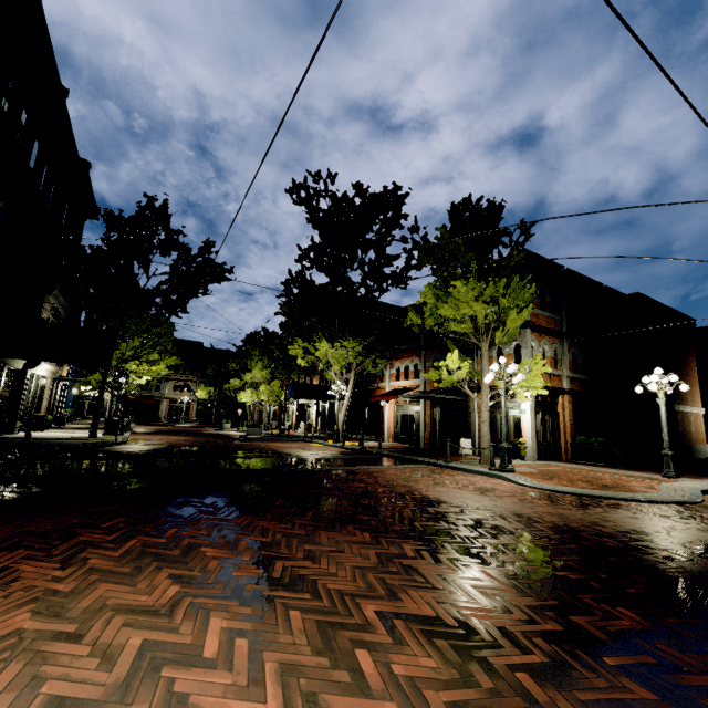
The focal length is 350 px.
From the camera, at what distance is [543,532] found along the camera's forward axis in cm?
536

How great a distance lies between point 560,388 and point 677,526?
11.6m

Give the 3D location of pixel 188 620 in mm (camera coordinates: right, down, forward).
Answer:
(-1236, 1989, 2646)

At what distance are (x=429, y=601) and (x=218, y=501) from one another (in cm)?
435

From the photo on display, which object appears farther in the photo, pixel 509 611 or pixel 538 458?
pixel 538 458

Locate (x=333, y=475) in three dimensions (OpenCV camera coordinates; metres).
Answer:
(-0.56, 3.33, 9.73)

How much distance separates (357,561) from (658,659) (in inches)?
99.7

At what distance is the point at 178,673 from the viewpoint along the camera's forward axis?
2.10 meters

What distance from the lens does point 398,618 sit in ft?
9.23

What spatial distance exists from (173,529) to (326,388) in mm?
25509

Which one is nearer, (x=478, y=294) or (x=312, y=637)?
(x=312, y=637)

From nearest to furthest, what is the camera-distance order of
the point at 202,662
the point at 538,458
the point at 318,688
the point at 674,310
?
the point at 318,688 < the point at 202,662 < the point at 538,458 < the point at 674,310

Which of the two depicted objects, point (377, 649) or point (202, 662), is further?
point (377, 649)

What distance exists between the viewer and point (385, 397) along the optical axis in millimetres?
22812

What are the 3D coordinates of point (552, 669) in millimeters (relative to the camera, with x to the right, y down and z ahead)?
(1297, 2063, 2312)

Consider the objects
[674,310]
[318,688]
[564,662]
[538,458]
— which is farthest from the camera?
[674,310]

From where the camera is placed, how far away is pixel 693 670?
2371 millimetres

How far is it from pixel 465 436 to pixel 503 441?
8003 mm

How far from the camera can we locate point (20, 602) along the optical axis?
9.04 ft

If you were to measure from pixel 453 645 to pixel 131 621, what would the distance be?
7.68 ft

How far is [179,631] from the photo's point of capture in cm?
251

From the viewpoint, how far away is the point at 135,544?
4.04 m

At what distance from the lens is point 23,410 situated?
1764 cm
